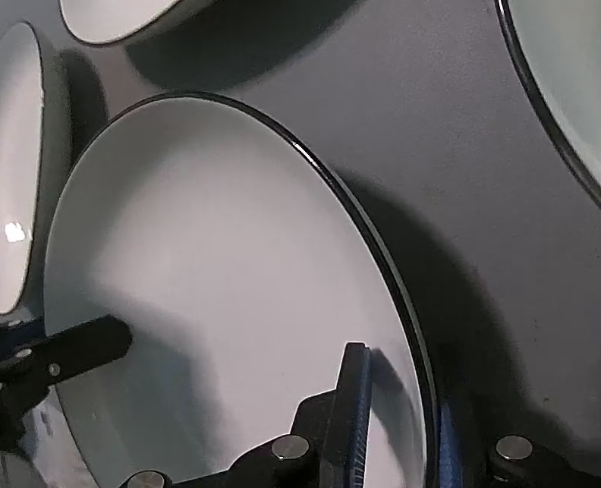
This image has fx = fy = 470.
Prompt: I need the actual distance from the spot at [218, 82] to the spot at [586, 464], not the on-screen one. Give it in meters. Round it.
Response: 0.18 m

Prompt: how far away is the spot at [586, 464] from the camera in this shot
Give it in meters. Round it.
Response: 0.10 m

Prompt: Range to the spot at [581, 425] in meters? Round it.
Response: 0.10 m

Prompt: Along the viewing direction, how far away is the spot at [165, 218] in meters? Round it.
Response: 0.16 m

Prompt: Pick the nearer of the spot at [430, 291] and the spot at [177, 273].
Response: the spot at [430, 291]

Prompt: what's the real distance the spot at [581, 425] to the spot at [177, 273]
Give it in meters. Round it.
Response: 0.14 m

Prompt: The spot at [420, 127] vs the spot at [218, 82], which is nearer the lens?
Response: the spot at [420, 127]

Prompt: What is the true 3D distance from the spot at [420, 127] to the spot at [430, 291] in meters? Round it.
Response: 0.05 m

